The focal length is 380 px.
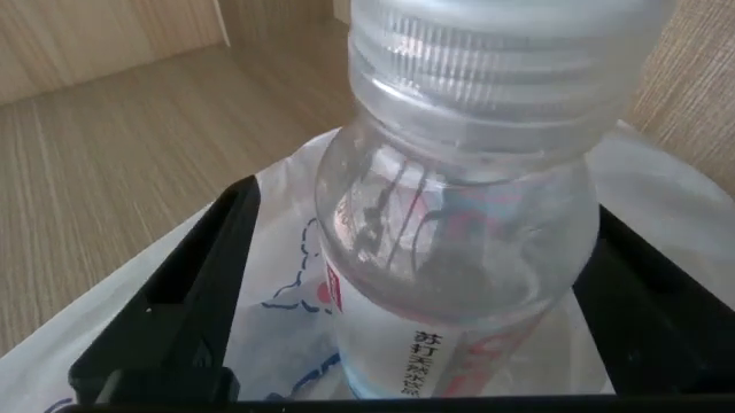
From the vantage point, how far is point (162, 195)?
274mm

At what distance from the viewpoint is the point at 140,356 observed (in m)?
0.064

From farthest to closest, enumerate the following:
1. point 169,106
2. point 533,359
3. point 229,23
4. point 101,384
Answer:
point 229,23 → point 169,106 → point 533,359 → point 101,384

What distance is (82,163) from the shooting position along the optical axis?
0.299 m

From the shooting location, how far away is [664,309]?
0.072 metres

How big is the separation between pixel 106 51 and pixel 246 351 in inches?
14.18

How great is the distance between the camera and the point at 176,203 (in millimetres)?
269

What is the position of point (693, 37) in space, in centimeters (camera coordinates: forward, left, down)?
(20.8, -18.5, -9.5)

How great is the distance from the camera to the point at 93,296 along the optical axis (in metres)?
0.141

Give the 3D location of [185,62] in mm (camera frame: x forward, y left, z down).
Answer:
(401, 194, -154)

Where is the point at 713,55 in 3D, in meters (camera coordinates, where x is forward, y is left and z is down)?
(0.205, -0.193, -0.083)

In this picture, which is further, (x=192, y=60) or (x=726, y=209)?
(x=192, y=60)

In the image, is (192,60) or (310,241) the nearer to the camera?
(310,241)

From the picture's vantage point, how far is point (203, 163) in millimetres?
296

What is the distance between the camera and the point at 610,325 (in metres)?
0.087

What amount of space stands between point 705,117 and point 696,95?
0.014 m

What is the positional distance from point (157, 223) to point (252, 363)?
0.132 m

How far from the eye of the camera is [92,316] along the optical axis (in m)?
0.137

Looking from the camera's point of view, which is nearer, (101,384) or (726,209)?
(101,384)

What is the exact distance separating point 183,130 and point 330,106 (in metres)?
0.131

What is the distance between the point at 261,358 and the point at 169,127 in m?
0.235

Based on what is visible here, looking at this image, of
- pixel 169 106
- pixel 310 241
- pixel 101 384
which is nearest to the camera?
pixel 101 384

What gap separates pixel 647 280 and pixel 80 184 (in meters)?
0.346
